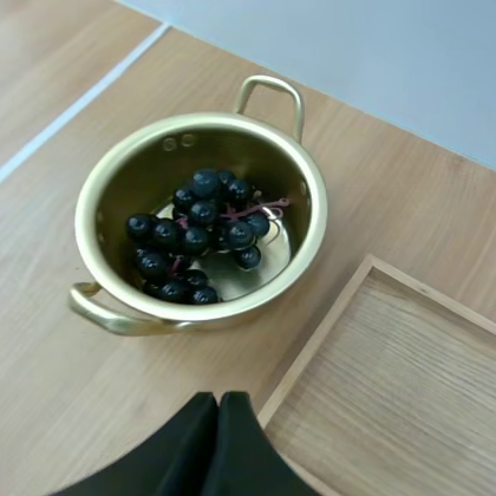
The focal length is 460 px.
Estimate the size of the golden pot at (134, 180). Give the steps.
True size ≈ 16.0 cm
Edge pixels: (90, 273), (315, 165)
Apparent size = √((315 - 90)² + (273 - 165)²) = 250 px
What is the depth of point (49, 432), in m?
0.307
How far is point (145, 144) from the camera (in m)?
0.326
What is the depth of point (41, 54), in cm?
47.1
